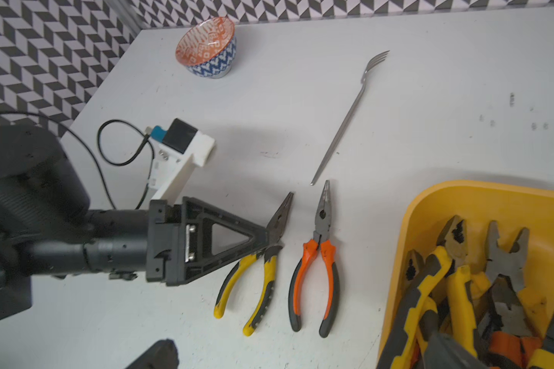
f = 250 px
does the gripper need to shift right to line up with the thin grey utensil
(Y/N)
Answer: Y
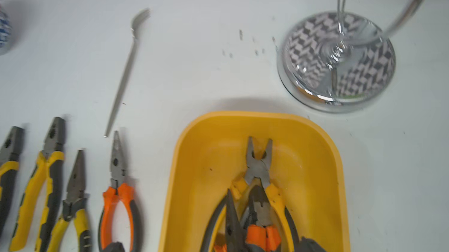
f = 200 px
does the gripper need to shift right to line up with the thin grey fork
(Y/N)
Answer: N
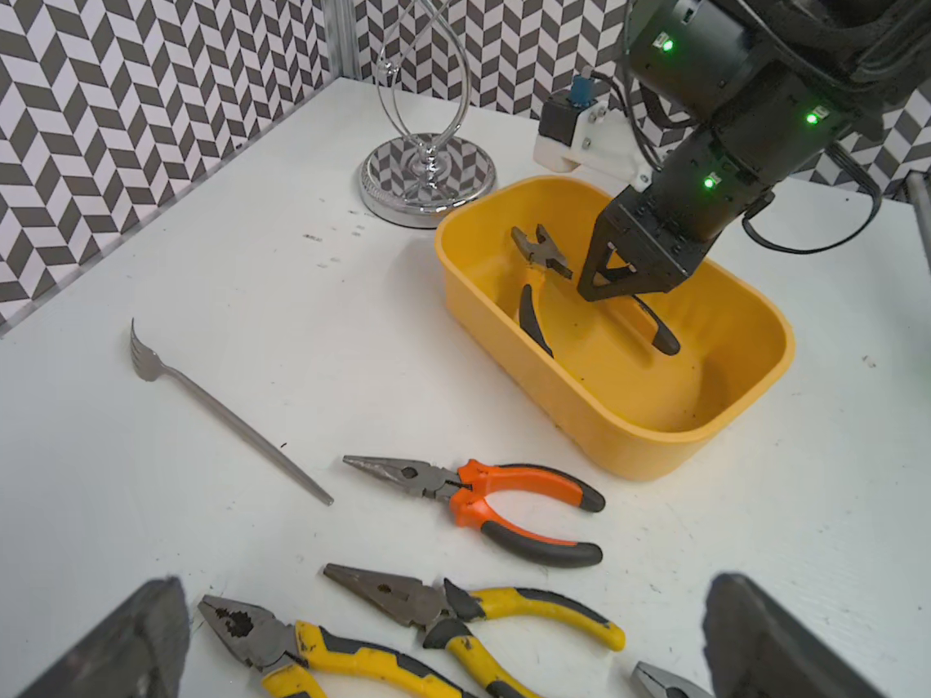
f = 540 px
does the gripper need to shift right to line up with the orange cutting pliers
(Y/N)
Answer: Y
